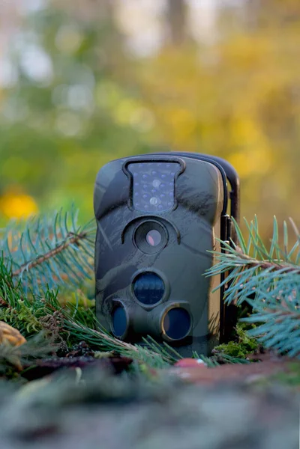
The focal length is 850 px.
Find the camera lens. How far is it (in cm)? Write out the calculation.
Pixel: (151, 236)
Opposite edges: (133, 233), (168, 239)
Size in the image = sqrt((168 - 133)^2 + (239 - 233)^2) = 36 px
True size ≈ 2.4 cm
Depth = focal length * true size / size in the image = 850 * 2.4 / 36 = 56.7 cm
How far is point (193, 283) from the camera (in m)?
0.568
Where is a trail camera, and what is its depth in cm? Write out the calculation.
Pixel: (164, 248)
Opposite edges: (163, 342), (164, 153)
Size in the image = sqrt((164 - 163)^2 + (342 - 153)^2) = 189 px
True size ≈ 12.9 cm
Depth = focal length * true size / size in the image = 850 * 12.9 / 189 = 58.0 cm
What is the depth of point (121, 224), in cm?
58.9
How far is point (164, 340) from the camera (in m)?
0.565
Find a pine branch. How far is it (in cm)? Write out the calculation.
Pixel: (52, 253)
Opposite edges: (13, 275), (86, 233)
Size in the image = sqrt((86 - 13)^2 + (275 - 233)^2) = 84 px
True size ≈ 6.4 cm
Depth = focal length * true size / size in the image = 850 * 6.4 / 84 = 64.8 cm
